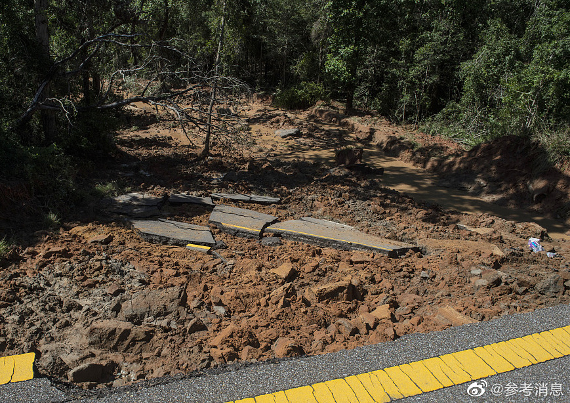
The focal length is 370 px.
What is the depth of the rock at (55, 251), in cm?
396.9
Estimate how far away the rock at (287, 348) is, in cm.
278.5
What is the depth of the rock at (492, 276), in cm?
374.4
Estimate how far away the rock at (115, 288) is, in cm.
349.0
